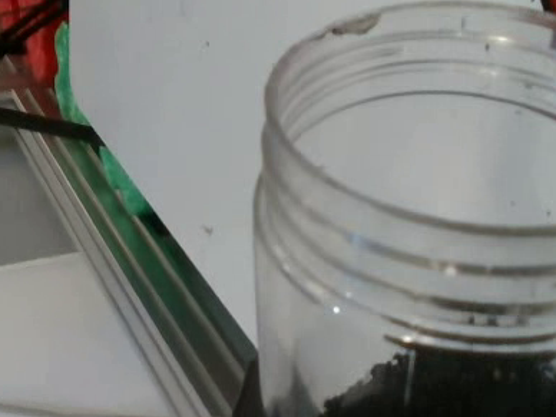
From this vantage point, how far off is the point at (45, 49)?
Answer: Approximately 1026 mm.
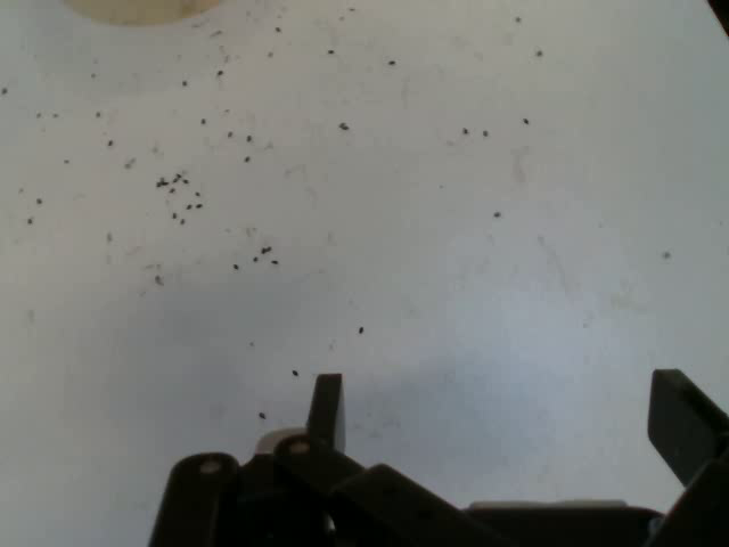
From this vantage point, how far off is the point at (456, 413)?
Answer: Approximately 292 mm.
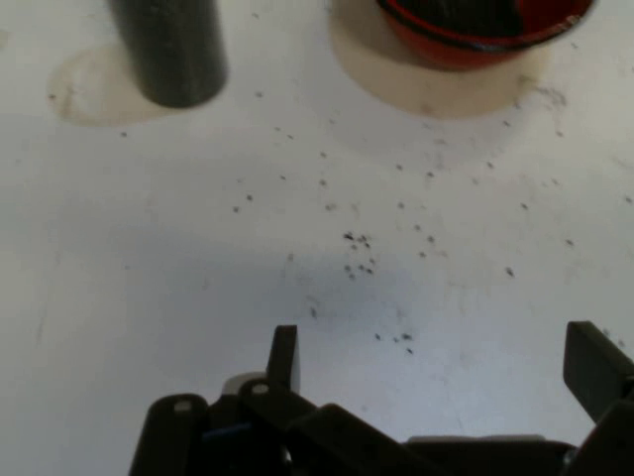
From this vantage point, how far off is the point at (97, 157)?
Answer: Approximately 387 mm.
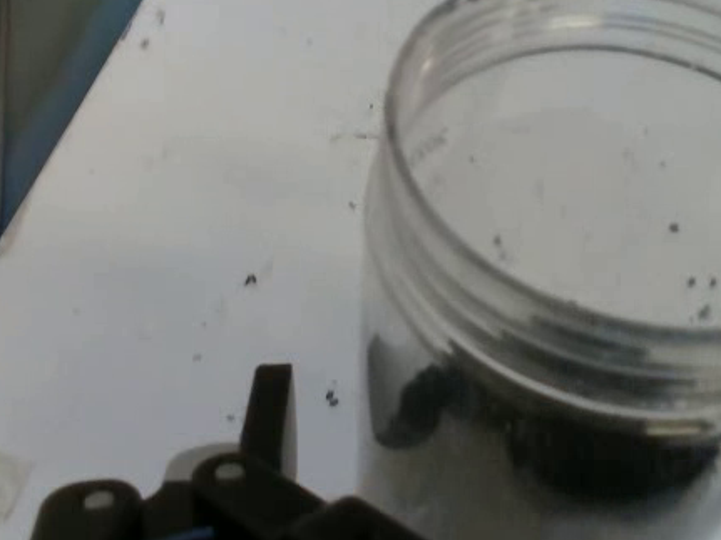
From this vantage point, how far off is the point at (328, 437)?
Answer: Approximately 293 mm.
